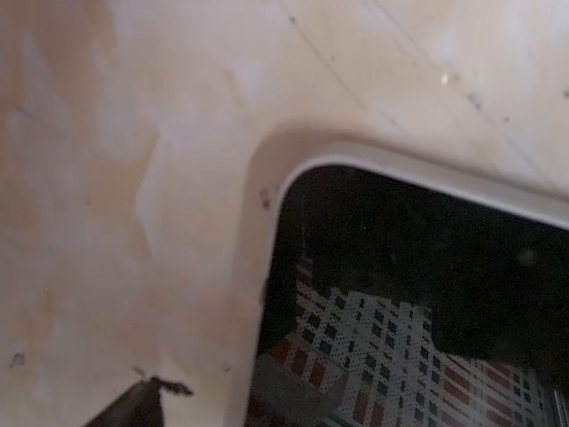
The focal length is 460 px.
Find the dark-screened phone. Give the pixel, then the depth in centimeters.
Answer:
(459, 359), 8.8 centimeters

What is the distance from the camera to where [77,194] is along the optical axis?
0.345 feet

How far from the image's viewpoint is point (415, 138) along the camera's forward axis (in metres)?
0.078

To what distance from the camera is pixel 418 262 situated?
0.270 feet

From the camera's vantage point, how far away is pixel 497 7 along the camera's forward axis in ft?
0.214

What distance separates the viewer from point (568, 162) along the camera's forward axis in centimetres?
7.2

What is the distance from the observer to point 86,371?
127mm

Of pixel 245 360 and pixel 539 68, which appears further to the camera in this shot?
pixel 245 360

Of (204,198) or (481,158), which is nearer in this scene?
(481,158)

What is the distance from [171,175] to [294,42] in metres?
0.036

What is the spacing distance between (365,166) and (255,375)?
0.051 metres

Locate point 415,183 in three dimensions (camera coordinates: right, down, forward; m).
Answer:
(0.022, -0.005, 0.075)

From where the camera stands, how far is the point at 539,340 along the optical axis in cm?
8.1

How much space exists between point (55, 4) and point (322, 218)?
59mm

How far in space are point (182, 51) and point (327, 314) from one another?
0.174 ft

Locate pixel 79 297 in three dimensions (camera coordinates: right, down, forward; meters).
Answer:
(-0.043, 0.016, 0.118)

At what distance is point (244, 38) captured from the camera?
0.263 feet

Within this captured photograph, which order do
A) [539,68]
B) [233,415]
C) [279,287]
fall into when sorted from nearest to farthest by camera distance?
[539,68], [279,287], [233,415]
